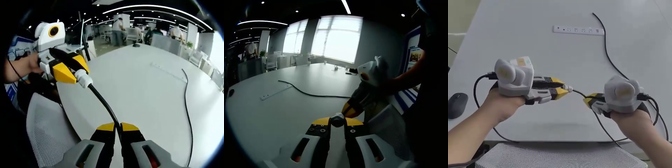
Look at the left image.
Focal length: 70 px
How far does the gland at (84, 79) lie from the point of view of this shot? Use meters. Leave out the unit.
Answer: 0.100
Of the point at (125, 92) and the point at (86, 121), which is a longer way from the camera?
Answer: point at (125, 92)
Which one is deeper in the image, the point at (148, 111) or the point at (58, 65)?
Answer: point at (148, 111)
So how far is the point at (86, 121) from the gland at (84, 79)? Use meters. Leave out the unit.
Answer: 0.199
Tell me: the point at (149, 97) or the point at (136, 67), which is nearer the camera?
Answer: point at (149, 97)
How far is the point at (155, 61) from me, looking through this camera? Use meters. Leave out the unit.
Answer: 0.503
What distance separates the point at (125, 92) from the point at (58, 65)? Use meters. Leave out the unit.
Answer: 0.269
